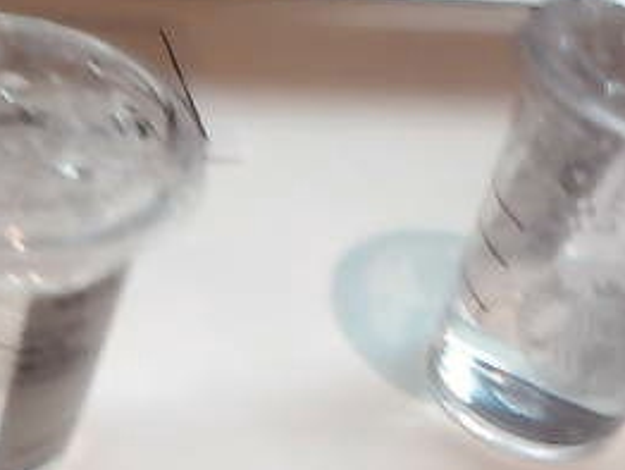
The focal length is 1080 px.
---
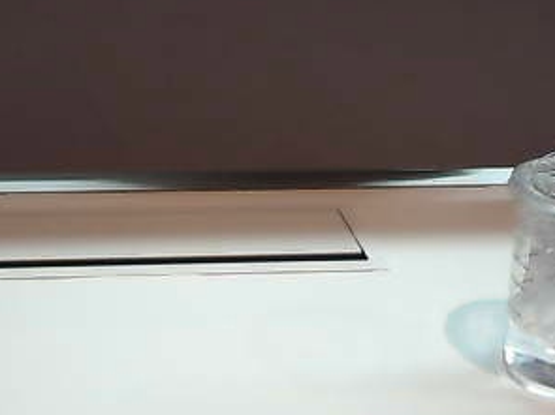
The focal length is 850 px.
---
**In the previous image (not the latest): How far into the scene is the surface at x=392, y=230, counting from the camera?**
about 435 millimetres

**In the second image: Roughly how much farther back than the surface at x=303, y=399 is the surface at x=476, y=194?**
about 304 millimetres

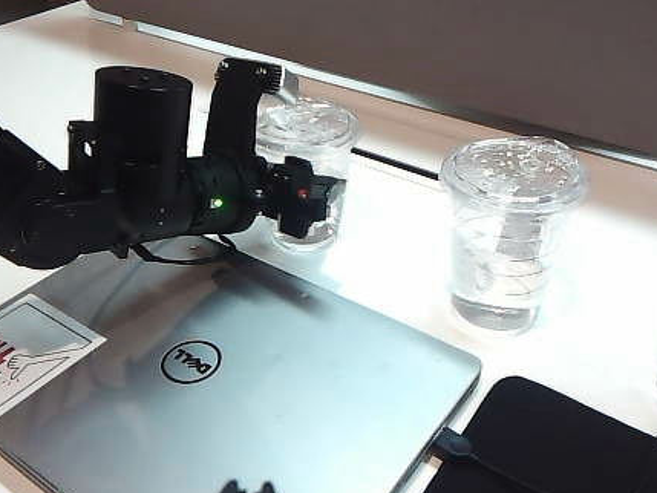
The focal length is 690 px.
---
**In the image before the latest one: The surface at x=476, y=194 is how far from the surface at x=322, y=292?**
about 249 millimetres

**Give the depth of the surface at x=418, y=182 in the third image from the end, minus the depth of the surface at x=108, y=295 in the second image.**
-114 millimetres

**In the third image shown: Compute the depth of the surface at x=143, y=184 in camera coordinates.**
about 431 millimetres

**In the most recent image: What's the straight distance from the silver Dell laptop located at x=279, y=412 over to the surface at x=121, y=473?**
about 98 millimetres

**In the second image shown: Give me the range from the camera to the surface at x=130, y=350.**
about 524 millimetres

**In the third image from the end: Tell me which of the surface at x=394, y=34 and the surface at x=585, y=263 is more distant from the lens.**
the surface at x=394, y=34

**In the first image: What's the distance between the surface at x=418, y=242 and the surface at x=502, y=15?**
about 241 millimetres

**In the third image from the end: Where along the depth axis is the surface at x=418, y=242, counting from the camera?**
about 434 millimetres

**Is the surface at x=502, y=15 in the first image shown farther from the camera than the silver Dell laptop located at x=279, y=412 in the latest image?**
yes

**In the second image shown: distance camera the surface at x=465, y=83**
about 755 millimetres

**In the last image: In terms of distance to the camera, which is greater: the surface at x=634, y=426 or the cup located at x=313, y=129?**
the cup located at x=313, y=129

